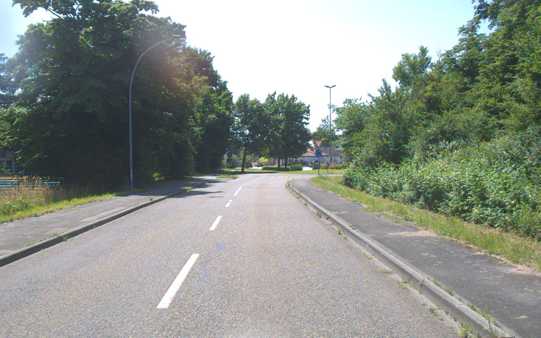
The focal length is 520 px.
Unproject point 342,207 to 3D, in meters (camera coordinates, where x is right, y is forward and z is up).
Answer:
(2.17, 15.53, -1.10)

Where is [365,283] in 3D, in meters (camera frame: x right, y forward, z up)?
(1.21, 6.64, -1.40)

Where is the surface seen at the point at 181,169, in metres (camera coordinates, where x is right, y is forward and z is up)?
(-8.23, 47.73, -0.04)

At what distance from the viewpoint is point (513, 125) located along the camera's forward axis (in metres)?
22.2

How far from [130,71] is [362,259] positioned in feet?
77.9

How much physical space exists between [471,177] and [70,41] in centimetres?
2086

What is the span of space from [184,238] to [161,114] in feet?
78.2

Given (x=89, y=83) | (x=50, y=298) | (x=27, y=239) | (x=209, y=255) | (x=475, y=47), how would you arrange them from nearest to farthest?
1. (x=50, y=298)
2. (x=209, y=255)
3. (x=27, y=239)
4. (x=89, y=83)
5. (x=475, y=47)

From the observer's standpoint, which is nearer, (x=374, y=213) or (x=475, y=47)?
(x=374, y=213)

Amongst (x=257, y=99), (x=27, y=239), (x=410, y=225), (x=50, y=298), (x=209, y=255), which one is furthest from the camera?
(x=257, y=99)

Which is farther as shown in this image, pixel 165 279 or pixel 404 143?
pixel 404 143

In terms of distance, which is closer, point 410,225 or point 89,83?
point 410,225

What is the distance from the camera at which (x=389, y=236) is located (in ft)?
32.2

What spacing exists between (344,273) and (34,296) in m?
3.98

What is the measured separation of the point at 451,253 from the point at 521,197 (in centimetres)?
798

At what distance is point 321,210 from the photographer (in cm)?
1536

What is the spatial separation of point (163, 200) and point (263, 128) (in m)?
47.9

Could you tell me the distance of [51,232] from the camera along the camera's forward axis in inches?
440

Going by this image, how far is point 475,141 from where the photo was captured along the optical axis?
2423cm

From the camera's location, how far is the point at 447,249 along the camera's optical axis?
27.4ft

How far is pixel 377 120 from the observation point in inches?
1327

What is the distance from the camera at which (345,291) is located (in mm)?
6188

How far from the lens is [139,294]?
5.97 meters
